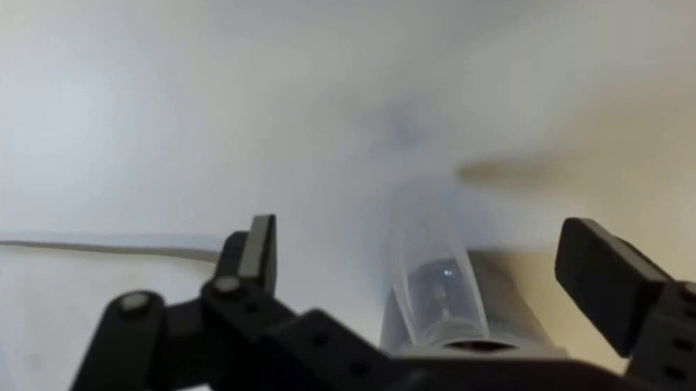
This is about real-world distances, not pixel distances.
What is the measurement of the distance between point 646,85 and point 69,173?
0.927 ft

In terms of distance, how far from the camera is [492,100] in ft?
0.791

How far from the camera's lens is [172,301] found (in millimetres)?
275

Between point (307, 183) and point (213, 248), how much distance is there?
0.064 m

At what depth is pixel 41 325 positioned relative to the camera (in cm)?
29.0

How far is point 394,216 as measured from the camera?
0.262 m

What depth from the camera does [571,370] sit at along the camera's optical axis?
0.320 feet

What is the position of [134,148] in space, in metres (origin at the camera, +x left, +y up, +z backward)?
(0.109, 0.024, -0.257)

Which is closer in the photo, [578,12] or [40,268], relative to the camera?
[578,12]

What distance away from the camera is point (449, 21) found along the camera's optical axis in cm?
23.1

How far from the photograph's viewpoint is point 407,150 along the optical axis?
25.1cm

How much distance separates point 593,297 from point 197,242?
0.194 metres

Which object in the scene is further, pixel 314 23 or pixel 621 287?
pixel 314 23

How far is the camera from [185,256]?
0.275 metres

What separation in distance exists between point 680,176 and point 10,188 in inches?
13.24

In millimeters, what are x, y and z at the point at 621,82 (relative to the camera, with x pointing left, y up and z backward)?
(-121, 51, -236)

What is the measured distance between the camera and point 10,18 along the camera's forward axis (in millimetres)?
239

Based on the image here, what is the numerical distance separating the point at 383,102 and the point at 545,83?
73mm

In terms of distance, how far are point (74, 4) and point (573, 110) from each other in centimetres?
23.8

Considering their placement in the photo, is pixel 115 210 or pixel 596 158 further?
pixel 115 210

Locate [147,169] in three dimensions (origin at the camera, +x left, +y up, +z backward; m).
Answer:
(0.103, 0.014, -0.260)

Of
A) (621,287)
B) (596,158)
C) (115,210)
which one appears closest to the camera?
(621,287)

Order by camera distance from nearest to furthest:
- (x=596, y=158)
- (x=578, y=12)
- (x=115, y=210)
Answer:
(x=578, y=12), (x=596, y=158), (x=115, y=210)
